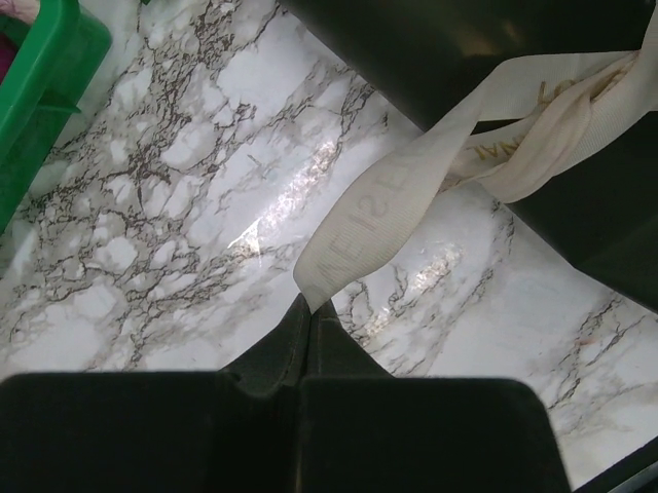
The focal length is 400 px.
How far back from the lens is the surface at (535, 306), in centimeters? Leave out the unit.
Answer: 26.1
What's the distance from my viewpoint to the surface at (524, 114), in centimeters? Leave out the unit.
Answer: 18.0
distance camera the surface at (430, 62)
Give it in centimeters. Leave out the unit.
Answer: 17.9
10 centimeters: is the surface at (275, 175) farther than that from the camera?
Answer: Yes
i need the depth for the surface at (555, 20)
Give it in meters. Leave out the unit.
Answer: 0.165
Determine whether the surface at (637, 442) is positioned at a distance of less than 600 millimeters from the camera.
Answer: Yes
